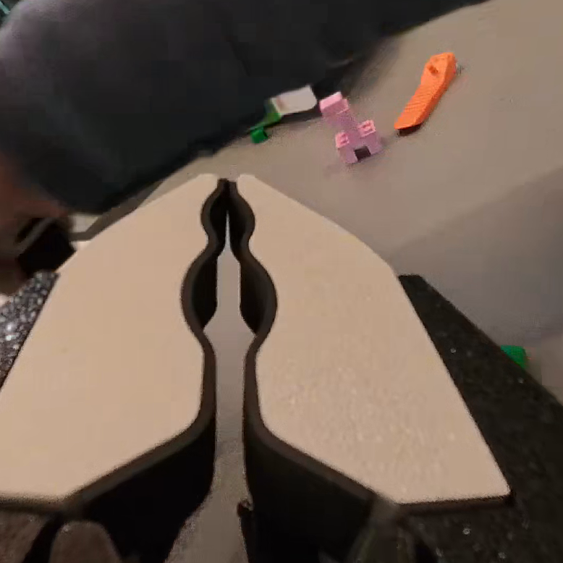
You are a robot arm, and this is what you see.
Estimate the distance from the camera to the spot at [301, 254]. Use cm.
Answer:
10.2
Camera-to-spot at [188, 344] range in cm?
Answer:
8.3
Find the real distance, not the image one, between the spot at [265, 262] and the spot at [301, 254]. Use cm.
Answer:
0.7
